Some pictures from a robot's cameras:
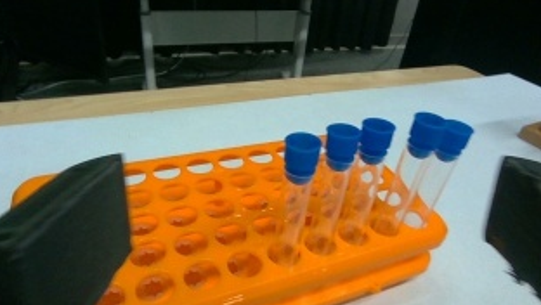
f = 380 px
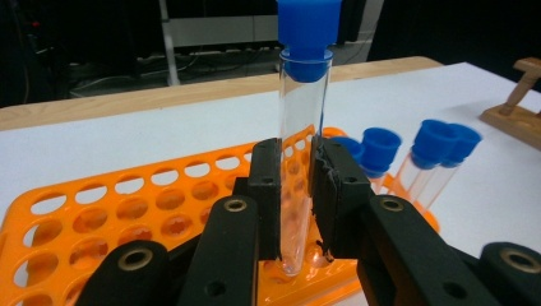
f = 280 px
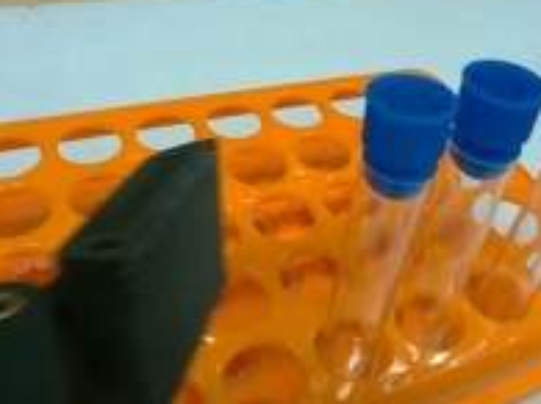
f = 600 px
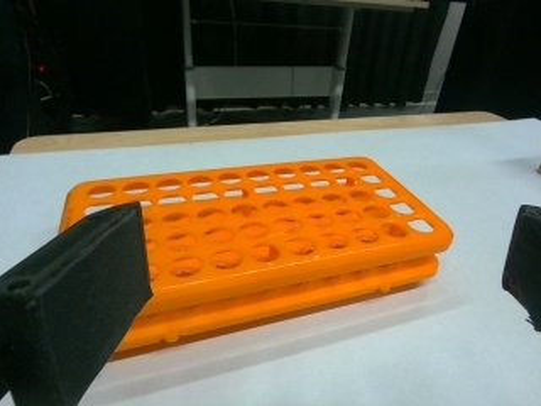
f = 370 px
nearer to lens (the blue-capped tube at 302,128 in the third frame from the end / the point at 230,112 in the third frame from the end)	blue-capped tube at 302,128 in the third frame from the end
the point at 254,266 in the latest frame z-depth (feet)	0.7
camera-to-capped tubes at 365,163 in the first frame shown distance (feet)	0.6
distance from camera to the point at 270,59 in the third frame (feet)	1.0
